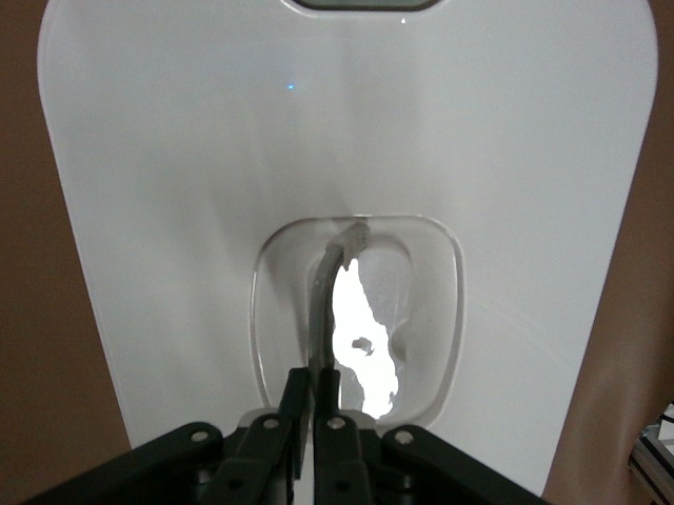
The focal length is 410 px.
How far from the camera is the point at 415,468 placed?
102 millimetres

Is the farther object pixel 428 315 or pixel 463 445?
pixel 463 445

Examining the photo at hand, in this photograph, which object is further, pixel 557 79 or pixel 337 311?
pixel 557 79

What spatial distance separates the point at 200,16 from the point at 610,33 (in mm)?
264

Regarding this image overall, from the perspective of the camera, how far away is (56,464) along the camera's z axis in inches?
14.79

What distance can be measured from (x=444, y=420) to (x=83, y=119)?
34.0 cm

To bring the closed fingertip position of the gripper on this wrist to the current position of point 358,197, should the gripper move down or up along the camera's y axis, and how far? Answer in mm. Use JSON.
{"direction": "up", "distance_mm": 104}

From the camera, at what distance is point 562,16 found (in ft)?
0.864

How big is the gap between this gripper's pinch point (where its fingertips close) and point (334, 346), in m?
0.053

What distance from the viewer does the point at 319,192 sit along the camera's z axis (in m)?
0.283

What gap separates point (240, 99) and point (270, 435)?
0.210 meters

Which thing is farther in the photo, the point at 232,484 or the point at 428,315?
the point at 428,315

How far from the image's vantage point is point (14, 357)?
0.332m

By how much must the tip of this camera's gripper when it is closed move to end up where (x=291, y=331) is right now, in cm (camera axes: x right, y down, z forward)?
(-1.6, -2.2, 5.5)

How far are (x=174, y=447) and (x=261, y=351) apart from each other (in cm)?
14.8

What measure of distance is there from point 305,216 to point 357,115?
0.085 metres

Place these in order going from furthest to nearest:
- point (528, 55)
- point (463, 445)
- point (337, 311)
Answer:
point (463, 445)
point (528, 55)
point (337, 311)

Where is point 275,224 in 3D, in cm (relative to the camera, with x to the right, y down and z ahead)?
(-4.2, -2.1, 26.2)

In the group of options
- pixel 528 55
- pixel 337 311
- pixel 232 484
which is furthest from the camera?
pixel 528 55

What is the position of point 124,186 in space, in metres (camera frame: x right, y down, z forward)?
(-0.145, -0.047, 0.274)

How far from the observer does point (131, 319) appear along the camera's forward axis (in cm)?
31.0

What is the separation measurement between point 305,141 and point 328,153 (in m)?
0.017

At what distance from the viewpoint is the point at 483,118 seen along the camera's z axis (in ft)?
0.932

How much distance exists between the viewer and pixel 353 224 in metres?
0.206

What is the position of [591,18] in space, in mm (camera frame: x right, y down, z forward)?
(165, -157, 266)

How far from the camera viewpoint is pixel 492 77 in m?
0.273

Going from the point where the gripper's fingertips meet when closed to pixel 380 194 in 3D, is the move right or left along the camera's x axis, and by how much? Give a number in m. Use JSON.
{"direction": "right", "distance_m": 0.039}
